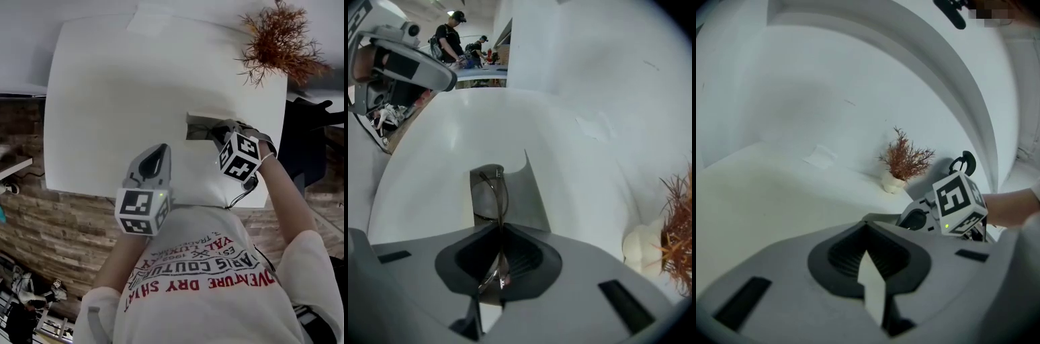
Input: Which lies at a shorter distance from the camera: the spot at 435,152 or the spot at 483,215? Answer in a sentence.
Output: Measured from the camera, the closer of the spot at 435,152 and the spot at 483,215 is the spot at 483,215.
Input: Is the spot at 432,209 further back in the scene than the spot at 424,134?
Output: No.
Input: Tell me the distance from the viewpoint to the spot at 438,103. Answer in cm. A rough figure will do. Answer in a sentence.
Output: From where the picture was taken, the spot at 438,103 is about 26 cm away.
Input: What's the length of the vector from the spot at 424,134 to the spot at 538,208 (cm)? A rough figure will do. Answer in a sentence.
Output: In the real scene, the spot at 424,134 and the spot at 538,208 are separated by 30 cm, point to point.
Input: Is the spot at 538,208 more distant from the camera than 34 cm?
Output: No.
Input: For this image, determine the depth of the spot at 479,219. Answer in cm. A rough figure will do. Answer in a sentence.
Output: Along the camera's viewing axis, the spot at 479,219 is 12 cm out.
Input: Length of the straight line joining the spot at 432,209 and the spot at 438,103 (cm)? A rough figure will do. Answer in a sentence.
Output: The spot at 432,209 and the spot at 438,103 are 39 cm apart.
